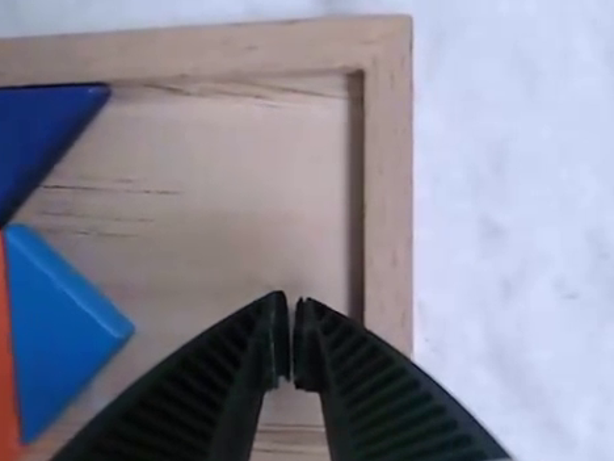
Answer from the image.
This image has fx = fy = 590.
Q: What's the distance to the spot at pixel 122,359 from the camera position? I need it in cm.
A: 14.0 centimetres
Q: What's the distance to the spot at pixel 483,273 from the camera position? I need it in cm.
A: 12.9 centimetres
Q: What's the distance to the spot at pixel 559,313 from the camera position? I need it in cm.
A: 12.8 centimetres
